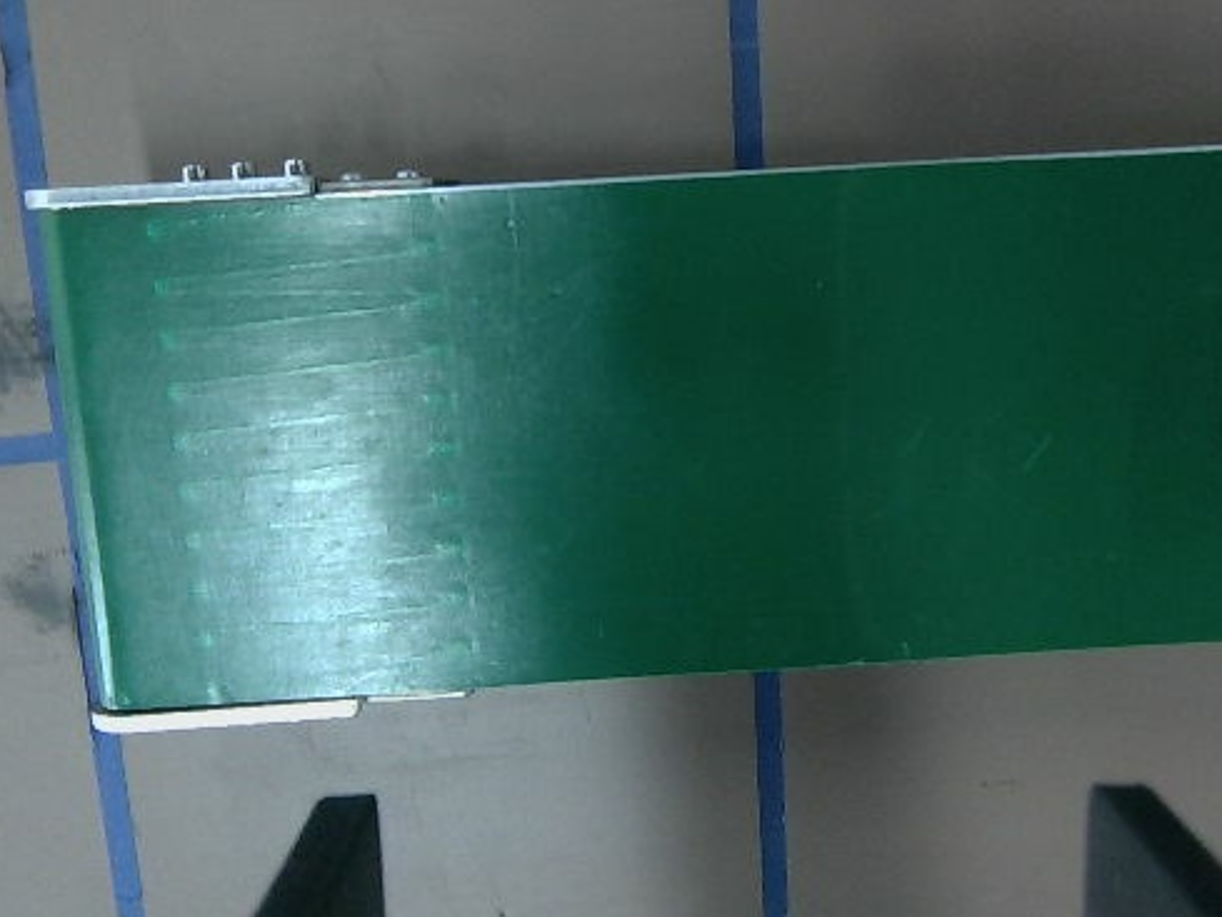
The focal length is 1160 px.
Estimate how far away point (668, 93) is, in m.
0.394
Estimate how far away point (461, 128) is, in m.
0.392
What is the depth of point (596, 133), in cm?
39.4
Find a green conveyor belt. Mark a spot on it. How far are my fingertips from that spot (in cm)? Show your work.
Where the fingertips would meet: at (723, 816), depth ≈ 16.0 cm
Green conveyor belt: at (473, 436), depth ≈ 34.1 cm
Forward = object depth - fingertip depth = 34.1 - 16.0 = 18.1 cm
Right of the fingertips ≈ -6.0 cm
Down from the fingertips ≈ -4.6 cm
Straight-line distance = √(forward² + right² + down²) = √(18.1² + (-6.0)² + (-4.6)²) = 19.6 cm
